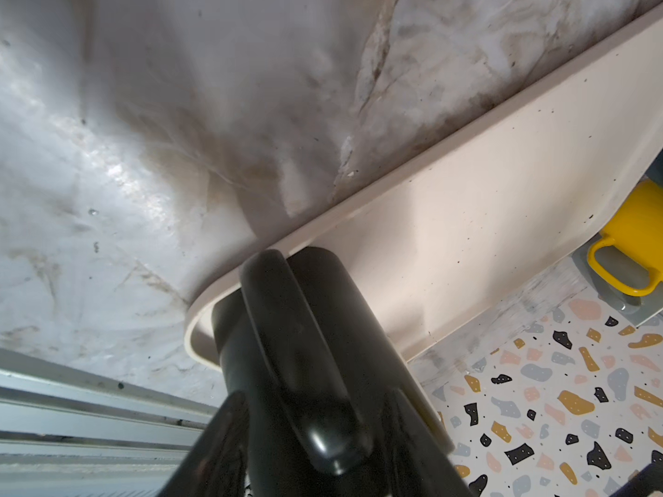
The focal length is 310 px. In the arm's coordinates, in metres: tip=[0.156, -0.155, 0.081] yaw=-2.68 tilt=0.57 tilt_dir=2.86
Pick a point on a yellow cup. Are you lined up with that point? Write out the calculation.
Yellow cup: pixel (658, 232)
Where the gripper would land: (316, 413)
Gap right in the image ≈ 0.401 m
Gap up in the image ≈ -0.133 m, after correcting for the viewing angle (in raw pixels, the point is above the landing spot)
Image right, in the arm's axes = (cos(yaw), sin(yaw)) = (cos(-2.68), sin(-2.68)) = (-0.895, -0.445)
Image up, in the arm's axes = (-sin(yaw), cos(yaw)) = (0.445, -0.895)
Move = gap right × image right + gap up × image up = 0.401 × (-0.895, -0.445) + (-0.133) × (0.445, -0.895) = (-0.418, -0.059) m
Target = tip + move = (0.156, -0.155) + (-0.418, -0.059) = (-0.262, -0.214) m
Distance to move = √((-0.418)² + (-0.059)²) = 0.422 m
Lined up (within 0.02 m)? 0.422 ≥ 0.02, so no
